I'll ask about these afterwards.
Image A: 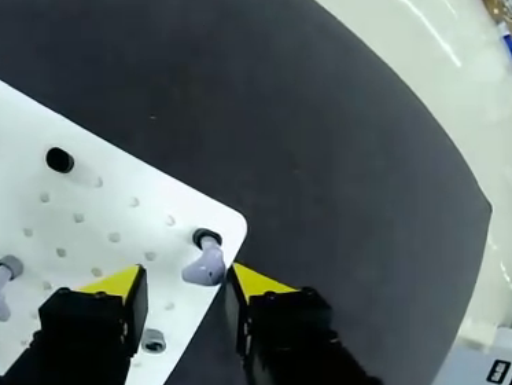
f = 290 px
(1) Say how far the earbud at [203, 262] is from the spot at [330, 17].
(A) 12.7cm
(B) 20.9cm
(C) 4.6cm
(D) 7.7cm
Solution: (B)
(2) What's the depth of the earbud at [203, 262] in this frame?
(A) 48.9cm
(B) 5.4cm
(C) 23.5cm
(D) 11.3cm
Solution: (D)
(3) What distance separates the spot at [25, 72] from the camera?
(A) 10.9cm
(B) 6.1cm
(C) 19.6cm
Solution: (A)
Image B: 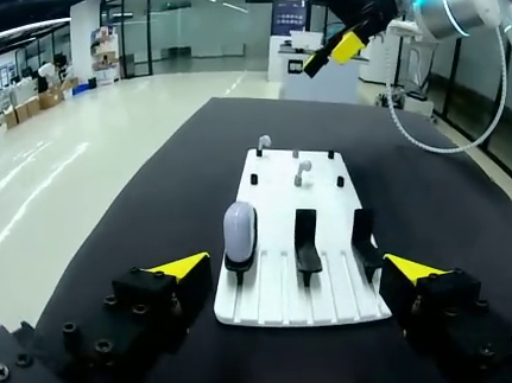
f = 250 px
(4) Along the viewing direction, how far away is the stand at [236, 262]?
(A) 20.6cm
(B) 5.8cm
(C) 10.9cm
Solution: (A)
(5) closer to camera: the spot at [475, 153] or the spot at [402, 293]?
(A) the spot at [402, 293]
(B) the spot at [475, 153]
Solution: (A)
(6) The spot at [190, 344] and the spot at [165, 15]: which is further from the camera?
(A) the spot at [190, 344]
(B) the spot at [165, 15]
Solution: (B)
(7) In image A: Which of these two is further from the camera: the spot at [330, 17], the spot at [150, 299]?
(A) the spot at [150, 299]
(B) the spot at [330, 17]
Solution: (B)
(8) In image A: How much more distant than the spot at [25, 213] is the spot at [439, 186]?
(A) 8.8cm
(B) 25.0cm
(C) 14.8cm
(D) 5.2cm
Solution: (C)
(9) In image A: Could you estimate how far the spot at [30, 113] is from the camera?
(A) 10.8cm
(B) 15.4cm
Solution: (A)
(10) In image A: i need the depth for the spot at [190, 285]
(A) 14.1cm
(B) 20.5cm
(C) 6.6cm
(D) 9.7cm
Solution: (A)
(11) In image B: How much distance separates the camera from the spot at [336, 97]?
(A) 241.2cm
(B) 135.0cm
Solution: (A)
